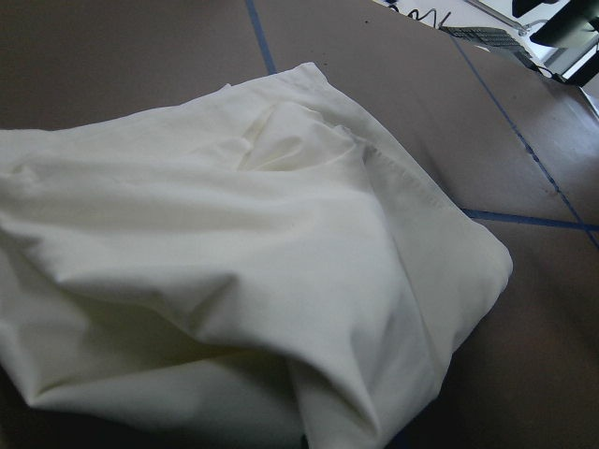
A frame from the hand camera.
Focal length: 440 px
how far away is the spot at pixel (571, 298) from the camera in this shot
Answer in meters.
The distance from the camera to the spot at pixel (571, 298) is 0.416 m.
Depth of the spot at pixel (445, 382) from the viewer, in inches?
The spot at pixel (445, 382) is at a depth of 11.0 in.
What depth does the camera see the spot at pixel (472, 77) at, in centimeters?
The spot at pixel (472, 77) sits 68.0 cm from the camera.
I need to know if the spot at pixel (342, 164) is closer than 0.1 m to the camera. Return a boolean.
false
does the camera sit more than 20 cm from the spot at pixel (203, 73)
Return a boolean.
true
